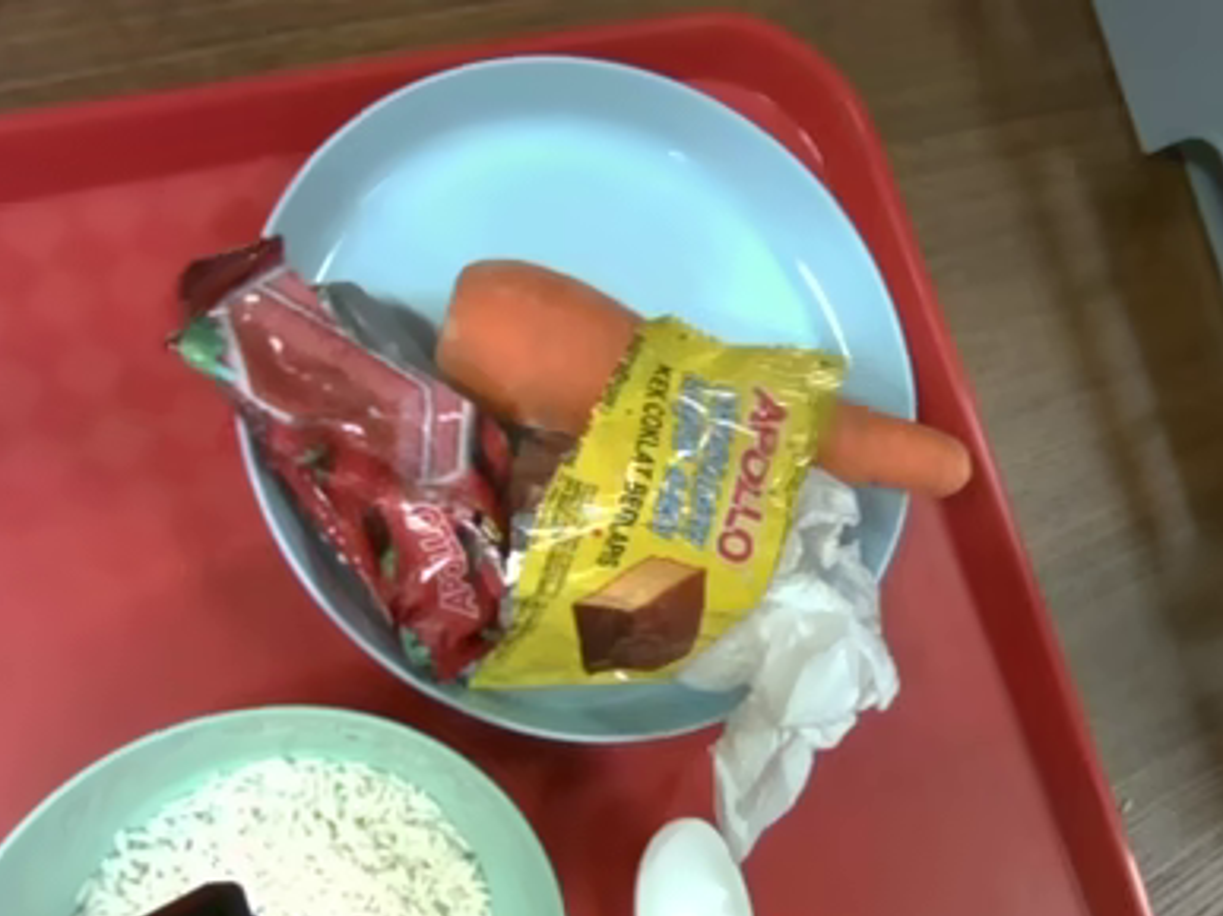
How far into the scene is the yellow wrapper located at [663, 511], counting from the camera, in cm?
around 21.5 cm
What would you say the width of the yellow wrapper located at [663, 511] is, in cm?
around 5.1 cm
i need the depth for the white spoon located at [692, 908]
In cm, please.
around 28.0 cm
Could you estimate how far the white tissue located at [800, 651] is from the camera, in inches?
around 9.9 in
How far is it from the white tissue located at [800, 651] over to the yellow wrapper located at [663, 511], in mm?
around 57 mm
